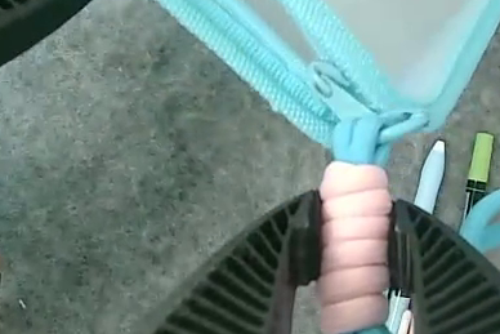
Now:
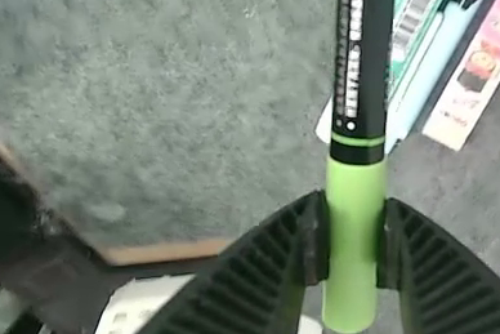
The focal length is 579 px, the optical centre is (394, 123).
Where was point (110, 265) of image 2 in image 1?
out of view
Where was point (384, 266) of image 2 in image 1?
on the gripper
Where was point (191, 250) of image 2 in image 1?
out of view
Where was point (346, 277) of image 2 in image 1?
moved
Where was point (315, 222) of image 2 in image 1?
on the gripper
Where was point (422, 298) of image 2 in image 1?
on the gripper
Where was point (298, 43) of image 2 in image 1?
out of view
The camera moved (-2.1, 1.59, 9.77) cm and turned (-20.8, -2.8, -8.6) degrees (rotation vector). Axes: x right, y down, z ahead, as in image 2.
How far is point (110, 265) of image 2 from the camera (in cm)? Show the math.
In image 1: out of view, so can't triangulate
Estimated depth ≈ 24.2 cm
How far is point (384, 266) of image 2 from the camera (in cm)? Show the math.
In image 1: it moves with the camera, so can't triangulate
Estimated depth ≈ 12.7 cm
